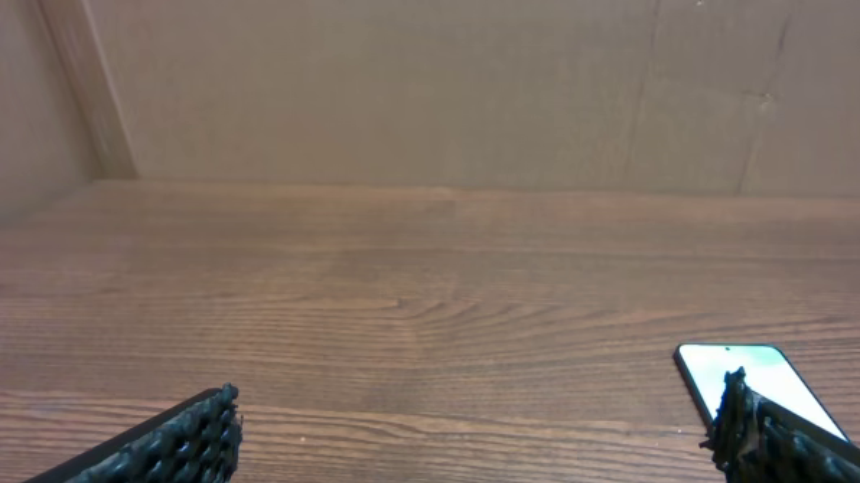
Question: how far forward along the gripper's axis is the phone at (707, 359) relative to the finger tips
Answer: 7.7in

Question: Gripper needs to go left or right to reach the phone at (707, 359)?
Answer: right

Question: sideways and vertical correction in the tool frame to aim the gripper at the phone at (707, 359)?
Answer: right by 6.9in, down by 5.7in

